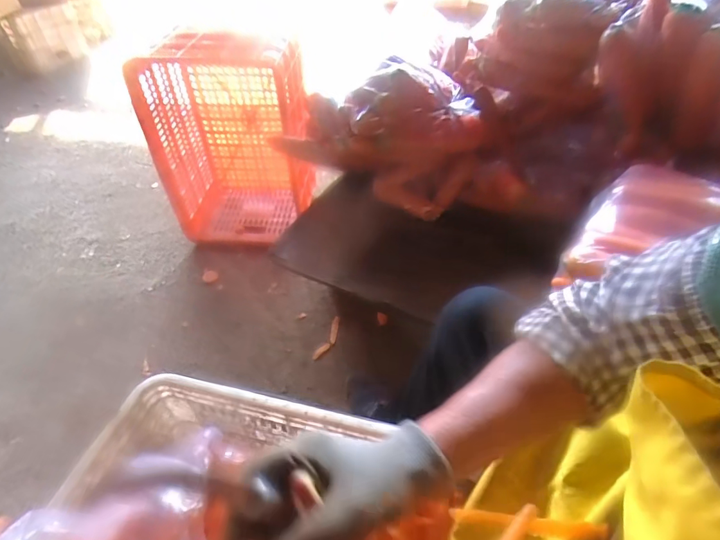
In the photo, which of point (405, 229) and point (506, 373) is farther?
point (405, 229)

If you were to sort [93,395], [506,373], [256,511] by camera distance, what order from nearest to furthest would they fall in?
[256,511], [506,373], [93,395]

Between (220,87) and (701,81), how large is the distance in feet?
3.309

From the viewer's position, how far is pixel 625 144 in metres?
0.814

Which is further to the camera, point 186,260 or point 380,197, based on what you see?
point 186,260

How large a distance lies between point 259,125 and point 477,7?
1481 mm

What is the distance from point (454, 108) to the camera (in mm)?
842

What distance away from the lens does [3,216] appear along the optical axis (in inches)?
50.16

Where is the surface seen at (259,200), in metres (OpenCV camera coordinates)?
(-0.309, -0.213, 1.334)

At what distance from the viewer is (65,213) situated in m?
1.283

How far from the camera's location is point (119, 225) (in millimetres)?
1248

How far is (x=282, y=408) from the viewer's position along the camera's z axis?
58.5 centimetres

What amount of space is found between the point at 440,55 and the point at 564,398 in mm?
842

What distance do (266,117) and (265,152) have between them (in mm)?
104

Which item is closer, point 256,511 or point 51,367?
point 256,511

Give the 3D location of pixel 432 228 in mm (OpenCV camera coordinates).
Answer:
(158, -90, 941)

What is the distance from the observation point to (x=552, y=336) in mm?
336

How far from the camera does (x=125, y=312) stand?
1.026m

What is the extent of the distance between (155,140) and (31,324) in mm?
510

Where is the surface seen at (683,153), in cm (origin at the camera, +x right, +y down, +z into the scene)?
(59.6, -21.4, 80.0)

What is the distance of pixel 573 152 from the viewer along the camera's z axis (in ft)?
2.979

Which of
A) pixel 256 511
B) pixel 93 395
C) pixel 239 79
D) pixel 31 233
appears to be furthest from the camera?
pixel 31 233

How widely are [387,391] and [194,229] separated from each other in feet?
2.213
